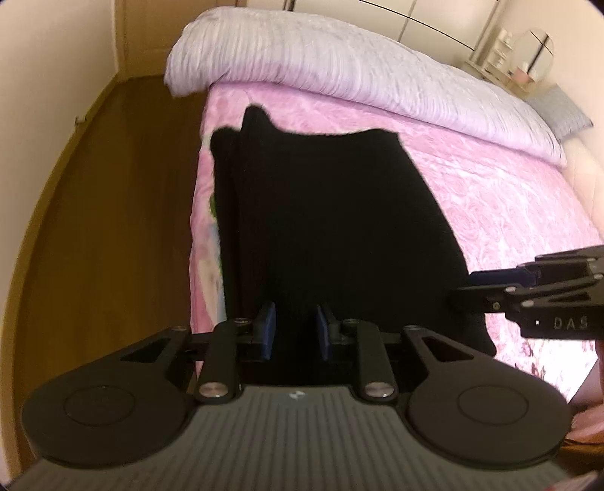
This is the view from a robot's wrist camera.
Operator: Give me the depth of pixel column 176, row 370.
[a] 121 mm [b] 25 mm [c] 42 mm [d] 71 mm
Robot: [d]
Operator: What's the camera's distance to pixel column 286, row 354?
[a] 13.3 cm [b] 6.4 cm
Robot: [a]
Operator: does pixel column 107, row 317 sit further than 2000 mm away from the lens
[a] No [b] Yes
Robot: [a]
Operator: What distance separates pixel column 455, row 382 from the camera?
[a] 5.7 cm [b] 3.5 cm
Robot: [a]
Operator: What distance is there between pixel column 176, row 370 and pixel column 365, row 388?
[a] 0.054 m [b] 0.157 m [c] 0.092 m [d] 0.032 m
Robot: [a]
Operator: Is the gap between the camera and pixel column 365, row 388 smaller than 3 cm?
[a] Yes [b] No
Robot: [b]
